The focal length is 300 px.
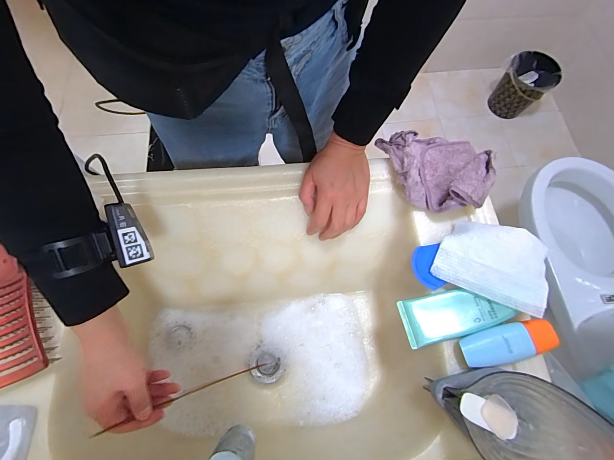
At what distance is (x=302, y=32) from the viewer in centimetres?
32.6

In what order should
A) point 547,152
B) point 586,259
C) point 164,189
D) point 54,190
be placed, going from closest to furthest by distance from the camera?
point 54,190
point 164,189
point 586,259
point 547,152

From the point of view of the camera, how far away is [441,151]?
445 millimetres

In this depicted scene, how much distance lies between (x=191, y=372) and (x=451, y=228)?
45.9 cm

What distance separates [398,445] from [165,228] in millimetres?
431

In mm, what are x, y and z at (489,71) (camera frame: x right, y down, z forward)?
(991, -861, 1609)

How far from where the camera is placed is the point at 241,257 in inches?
18.87

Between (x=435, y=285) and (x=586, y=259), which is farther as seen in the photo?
(x=586, y=259)

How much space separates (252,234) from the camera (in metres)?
0.458

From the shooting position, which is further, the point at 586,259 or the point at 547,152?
the point at 547,152

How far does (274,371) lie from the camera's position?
1.646 feet

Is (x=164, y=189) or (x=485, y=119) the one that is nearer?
(x=164, y=189)

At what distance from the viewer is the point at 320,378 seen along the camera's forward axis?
48.0 centimetres

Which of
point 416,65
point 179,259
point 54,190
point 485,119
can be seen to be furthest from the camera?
point 485,119

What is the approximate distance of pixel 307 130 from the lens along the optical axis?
0.431m

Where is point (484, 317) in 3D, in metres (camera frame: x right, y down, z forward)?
(0.219, 0.108, 0.365)

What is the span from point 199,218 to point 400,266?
1.040 feet

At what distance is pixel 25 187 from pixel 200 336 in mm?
326

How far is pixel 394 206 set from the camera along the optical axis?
18.14 inches

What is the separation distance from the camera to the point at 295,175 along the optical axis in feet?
1.460

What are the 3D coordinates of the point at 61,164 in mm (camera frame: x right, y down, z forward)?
(-242, -65, 292)

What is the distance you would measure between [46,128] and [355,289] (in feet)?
1.521

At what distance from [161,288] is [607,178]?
4.397ft
